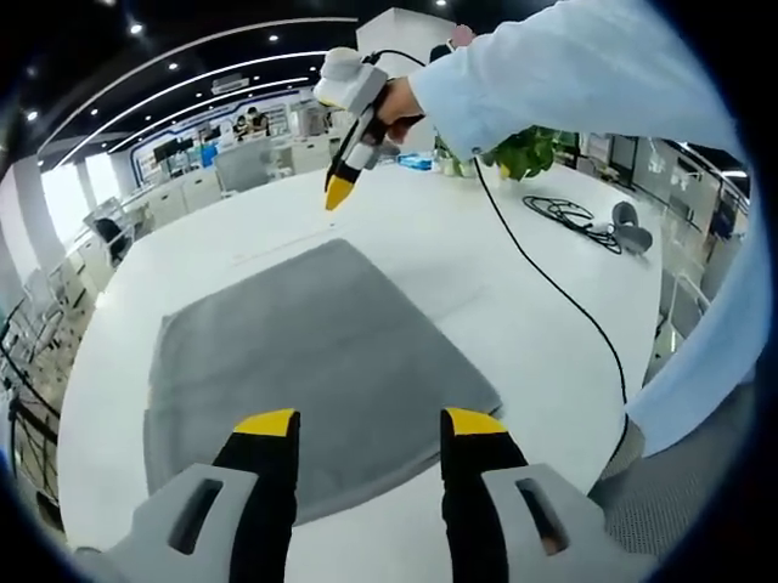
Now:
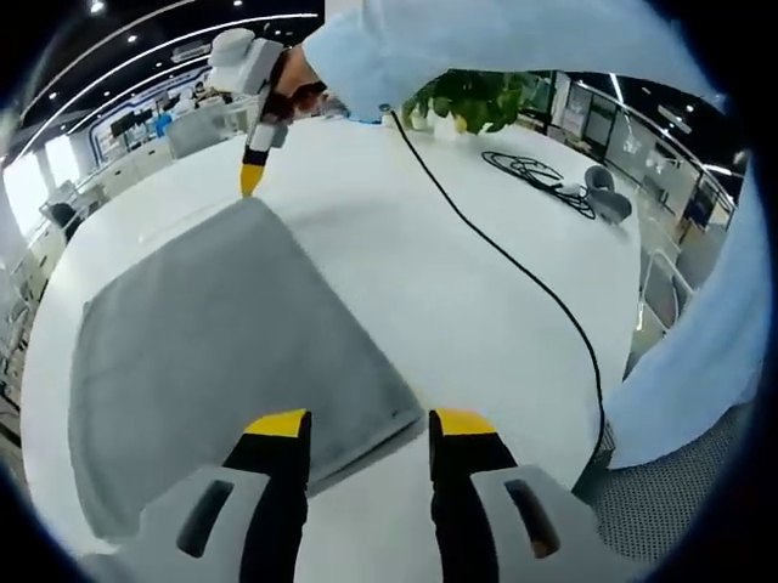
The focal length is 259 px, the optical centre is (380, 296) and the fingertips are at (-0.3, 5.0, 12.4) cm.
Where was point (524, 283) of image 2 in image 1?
[562, 305]
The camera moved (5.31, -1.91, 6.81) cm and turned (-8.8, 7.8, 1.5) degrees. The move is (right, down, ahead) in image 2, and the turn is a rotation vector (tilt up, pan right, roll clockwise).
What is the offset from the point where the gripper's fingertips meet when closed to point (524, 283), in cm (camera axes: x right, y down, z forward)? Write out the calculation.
Same point in image 1: (562, 305)
Lens distortion: too large to triangulate
Depth by eye: about 24.9 cm
Right of the camera: about 15.6 cm
Down from the camera: about -1.4 cm
From the fingertips = (right, down, depth) - fingertips = (15.6, -1.4, 24.9) - (-0.3, 5.0, 12.4) = (15.9, -6.4, 12.5) cm
Between the fingers? no
